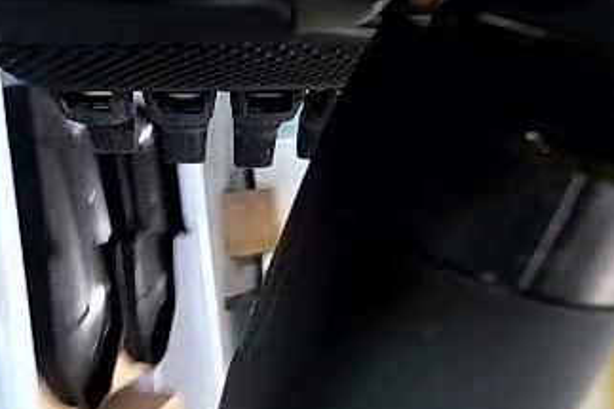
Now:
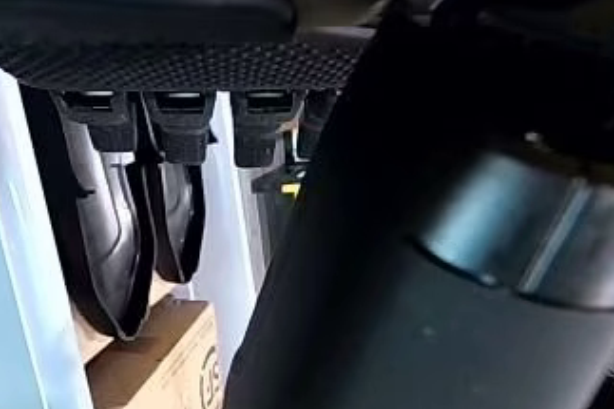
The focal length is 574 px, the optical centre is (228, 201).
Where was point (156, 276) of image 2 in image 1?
[123, 355]
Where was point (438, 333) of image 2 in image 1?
on the gripper
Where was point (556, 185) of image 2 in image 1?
on the gripper
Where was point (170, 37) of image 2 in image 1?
on the gripper
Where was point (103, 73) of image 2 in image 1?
on the gripper
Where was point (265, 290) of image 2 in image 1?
on the gripper
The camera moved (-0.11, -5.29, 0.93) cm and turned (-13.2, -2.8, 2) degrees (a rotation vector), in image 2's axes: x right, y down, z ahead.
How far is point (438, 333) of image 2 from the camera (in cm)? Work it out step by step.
Match in image 1: it moves with the camera, so can't triangulate
Depth ~ 5.3 cm
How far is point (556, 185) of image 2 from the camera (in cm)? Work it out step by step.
Match in image 1: it moves with the camera, so can't triangulate
Depth ~ 4.6 cm
